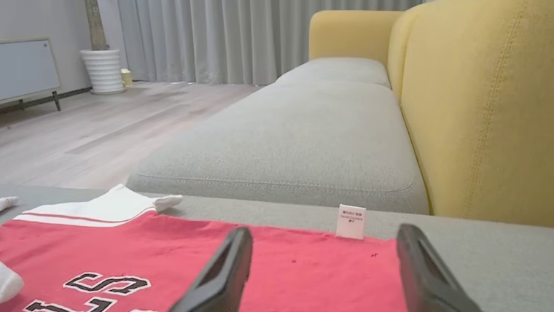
The camera sees the cloth at x=304, y=303 at a depth of 25.3 cm.
The spot at x=192, y=133 appears at a camera distance of 81.9 cm.
Between the cloth at x=304, y=303 and the spot at x=192, y=95, the distance is 331.1 cm.
Looking at the spot at x=362, y=205 and the spot at x=192, y=95, the one further back is the spot at x=192, y=95.
